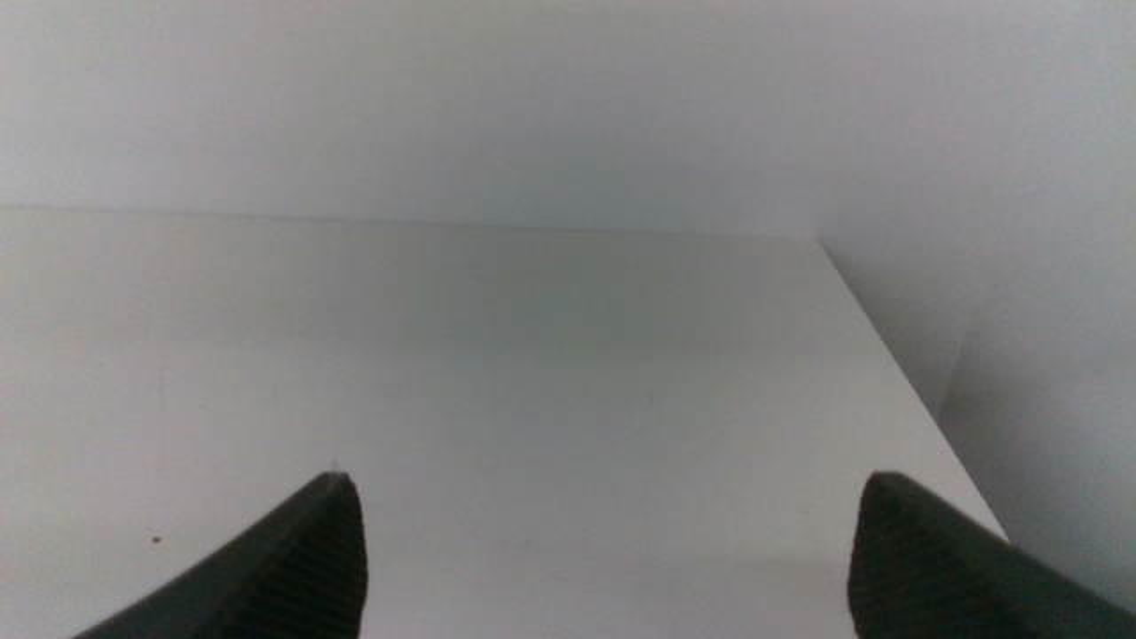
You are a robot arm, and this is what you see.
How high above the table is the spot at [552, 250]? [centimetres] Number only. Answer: 0.0
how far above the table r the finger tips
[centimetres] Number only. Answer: 15.9
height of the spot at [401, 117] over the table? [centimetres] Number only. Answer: 8.6
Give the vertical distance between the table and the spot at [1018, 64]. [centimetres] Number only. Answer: 14.5
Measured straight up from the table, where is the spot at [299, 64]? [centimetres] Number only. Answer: 12.0
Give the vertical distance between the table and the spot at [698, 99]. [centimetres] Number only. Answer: 10.9
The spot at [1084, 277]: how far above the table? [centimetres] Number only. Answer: 2.3
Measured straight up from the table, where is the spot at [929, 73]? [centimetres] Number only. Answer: 13.6
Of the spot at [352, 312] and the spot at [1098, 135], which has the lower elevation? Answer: spot at [352, 312]
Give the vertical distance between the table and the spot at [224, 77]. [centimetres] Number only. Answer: 10.8
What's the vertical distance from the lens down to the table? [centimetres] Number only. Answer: 24.4
